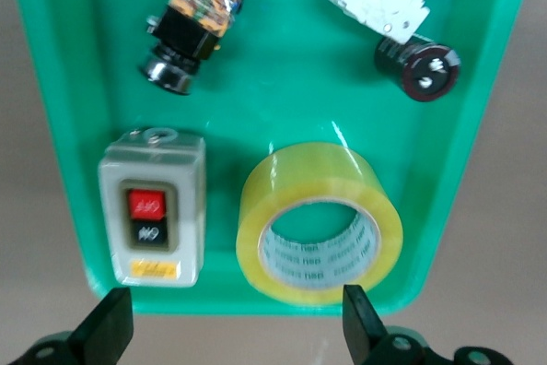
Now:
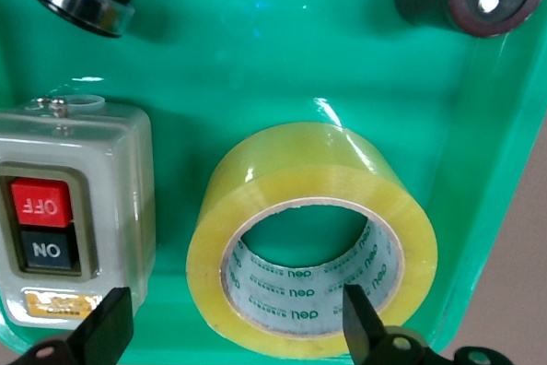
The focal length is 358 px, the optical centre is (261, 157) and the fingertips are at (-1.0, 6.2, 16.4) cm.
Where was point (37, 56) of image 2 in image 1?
[128, 102]
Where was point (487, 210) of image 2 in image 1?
[438, 202]
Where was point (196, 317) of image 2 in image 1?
[236, 280]
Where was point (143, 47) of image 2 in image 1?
[201, 95]
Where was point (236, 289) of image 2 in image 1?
[267, 259]
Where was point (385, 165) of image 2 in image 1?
[369, 172]
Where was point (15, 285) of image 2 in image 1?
[125, 257]
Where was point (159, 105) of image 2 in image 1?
[211, 132]
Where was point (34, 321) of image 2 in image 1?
[132, 280]
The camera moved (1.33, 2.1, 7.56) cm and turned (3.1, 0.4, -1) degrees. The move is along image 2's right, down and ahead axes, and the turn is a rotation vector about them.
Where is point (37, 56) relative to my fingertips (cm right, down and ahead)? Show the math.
Match in image 1: (128, 102)
Lens distortion: small
With the camera's turn undone = (128, 102) rotated by (-3.1, -0.4, 1) degrees = (127, 119)
Disparity in x = 127 − 37 = 90 px
Pixels from centre = 127 − 261 = -134 px
Depth = (focal length × move right − pixels from centre × move ahead) / disparity = (358 × 1.33 − (-134) × 7.56) / 90 = (476.14 − (-1013.04)) / 90 = 1489.18 / 90 = 16.5 cm
Right of the camera ≈ -10.4 cm
Down from the camera ≈ -4.8 cm
From the fingertips = (right, down, depth) − fingertips = (-10.4, -4.8, 16.5) − (-1.0, 6.2, 16.4) = (-9.4, -11.0, 0.1) cm
If I closed now, would that point be between the fingertips? no
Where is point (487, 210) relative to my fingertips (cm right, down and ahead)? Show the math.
Match in image 1: (438, 202)
Lens distortion: small
With the camera's turn undone = (438, 202) rotated by (-3.1, -0.4, 1) degrees = (435, 225)
Disparity in x = 435 − 487 = -52 px
Pixels from centre = 435 − 261 = 174 px
Depth = (focal length × move right − pixels from centre × move ahead) / disparity = (358 × 1.33 − 174 × 7.56) / (-52) = (476.14 − 1315.44) / (-52) = -839.3 / (-52) = 16.1 cm
Right of the camera = (x − centre x) × depth / focal length = (487 − 261) × 16.1 / 358 = 10.2 cm
Down from the camera = (y − centre y) × depth / focal length = (210 − 157) × 16.1 / 358 = 2.4 cm
From the fingertips = (right, down, depth) − fingertips = (10.2, 2.4, 16.1) − (-1.0, 6.2, 16.4) = (11.2, -3.8, -0.3) cm
If I closed now, would that point be between the fingertips? no
